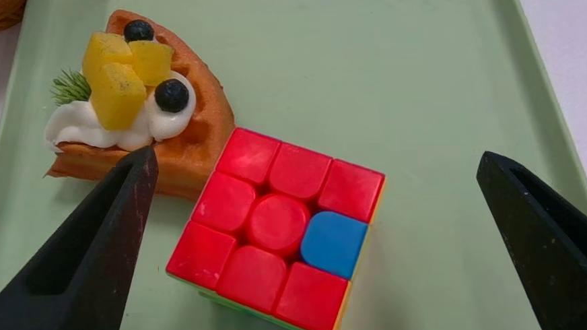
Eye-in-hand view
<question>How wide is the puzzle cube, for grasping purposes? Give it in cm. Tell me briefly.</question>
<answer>Somewhere near 5.6cm.</answer>
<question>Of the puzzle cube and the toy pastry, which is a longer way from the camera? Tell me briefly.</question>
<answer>Farther: the toy pastry</answer>
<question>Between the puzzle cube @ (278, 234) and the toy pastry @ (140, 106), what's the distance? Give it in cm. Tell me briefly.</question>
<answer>Looks like 7.8cm.</answer>
